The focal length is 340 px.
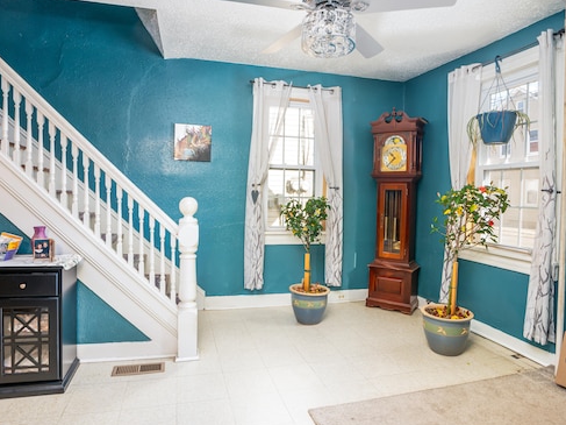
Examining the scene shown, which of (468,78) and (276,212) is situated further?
(276,212)

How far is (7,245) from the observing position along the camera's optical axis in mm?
2226

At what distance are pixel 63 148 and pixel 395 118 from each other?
3385 mm

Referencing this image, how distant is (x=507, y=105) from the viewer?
10.4 feet

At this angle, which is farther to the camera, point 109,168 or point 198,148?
point 198,148

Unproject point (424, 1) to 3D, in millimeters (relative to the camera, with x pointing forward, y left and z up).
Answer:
(1844, -774, 1156)

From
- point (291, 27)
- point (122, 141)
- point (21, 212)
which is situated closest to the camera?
point (21, 212)

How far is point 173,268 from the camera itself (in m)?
2.77

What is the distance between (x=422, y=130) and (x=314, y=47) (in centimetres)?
242

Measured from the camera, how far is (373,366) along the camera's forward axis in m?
2.71

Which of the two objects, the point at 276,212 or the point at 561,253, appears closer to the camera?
the point at 561,253

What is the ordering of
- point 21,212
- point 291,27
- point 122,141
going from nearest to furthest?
point 21,212
point 291,27
point 122,141

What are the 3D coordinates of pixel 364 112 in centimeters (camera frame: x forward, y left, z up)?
(433, -104, 129)

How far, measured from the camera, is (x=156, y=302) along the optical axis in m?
2.69

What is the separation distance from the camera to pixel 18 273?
2.15 meters

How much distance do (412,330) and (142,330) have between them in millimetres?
2562

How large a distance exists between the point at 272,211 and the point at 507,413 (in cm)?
279

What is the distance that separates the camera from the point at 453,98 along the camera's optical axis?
3552 millimetres

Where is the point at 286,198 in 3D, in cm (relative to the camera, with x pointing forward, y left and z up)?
(419, -3, 18)

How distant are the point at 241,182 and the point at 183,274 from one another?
61.1 inches

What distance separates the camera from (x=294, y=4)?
6.19 feet

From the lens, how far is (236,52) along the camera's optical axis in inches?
140

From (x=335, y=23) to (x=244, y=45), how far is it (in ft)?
5.70
